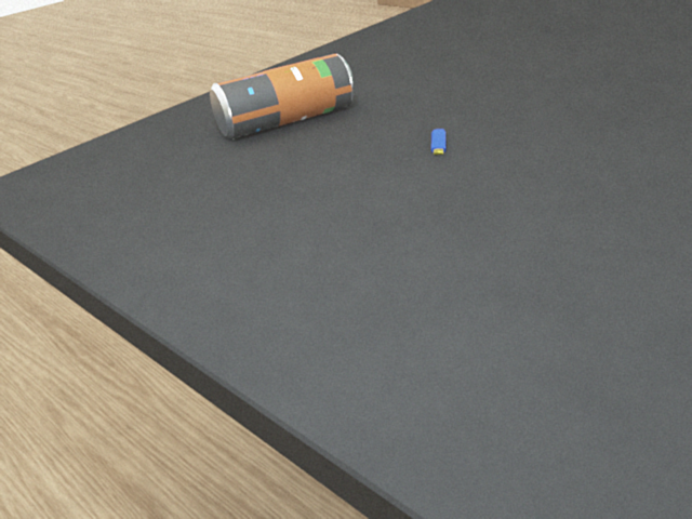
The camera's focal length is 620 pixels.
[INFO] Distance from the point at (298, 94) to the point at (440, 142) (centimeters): 14.7
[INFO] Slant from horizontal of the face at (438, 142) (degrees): 1
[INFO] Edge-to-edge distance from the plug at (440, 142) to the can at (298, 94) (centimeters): 10.1
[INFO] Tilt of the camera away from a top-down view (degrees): 55
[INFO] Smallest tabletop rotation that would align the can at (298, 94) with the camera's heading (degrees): 66
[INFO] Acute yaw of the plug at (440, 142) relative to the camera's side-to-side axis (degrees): 83
